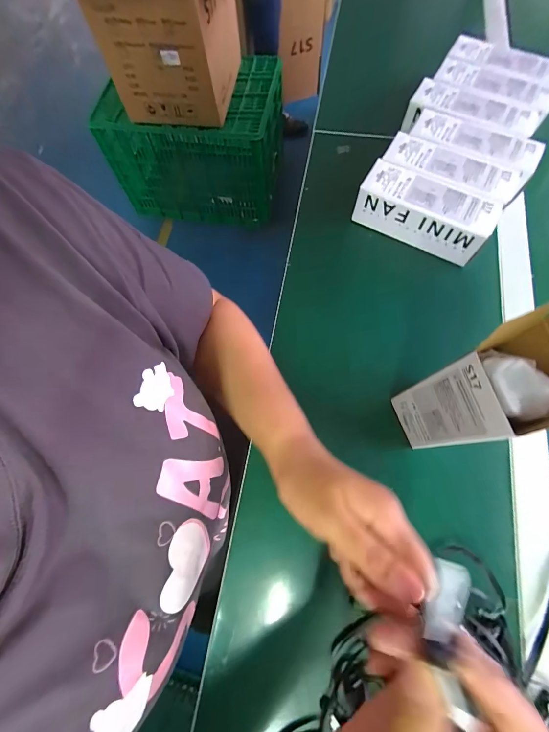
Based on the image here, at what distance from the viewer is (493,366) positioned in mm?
220

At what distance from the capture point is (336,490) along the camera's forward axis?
0.201m

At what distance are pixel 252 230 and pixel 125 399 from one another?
1.427 meters

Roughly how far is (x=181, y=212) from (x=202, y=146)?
1.133 ft

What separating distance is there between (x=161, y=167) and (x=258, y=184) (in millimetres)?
402

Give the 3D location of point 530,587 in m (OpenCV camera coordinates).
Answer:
(0.259, 0.225, 0.314)

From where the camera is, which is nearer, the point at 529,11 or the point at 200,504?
the point at 200,504

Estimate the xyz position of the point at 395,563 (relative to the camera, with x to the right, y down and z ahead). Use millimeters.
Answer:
(69, 112, 176)

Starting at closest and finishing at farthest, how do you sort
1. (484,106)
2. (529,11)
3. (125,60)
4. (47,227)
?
(47,227)
(484,106)
(529,11)
(125,60)

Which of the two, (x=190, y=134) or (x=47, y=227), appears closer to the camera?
(x=47, y=227)

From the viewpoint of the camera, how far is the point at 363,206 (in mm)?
437

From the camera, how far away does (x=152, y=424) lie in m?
0.200

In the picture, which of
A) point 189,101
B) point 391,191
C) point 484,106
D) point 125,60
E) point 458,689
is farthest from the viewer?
point 189,101

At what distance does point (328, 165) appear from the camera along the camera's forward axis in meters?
0.522

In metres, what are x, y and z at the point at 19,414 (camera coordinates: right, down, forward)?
(-0.121, 0.023, 0.147)

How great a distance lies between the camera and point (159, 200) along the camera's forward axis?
4.580 ft

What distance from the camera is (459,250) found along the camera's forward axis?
1.374ft

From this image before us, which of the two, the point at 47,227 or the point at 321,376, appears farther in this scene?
the point at 321,376

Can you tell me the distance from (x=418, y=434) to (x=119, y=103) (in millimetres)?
1462

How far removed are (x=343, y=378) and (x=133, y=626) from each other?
455 millimetres

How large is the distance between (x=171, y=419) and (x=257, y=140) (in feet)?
3.832

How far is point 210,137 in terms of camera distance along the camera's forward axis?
110.4cm

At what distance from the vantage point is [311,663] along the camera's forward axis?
0.345 metres
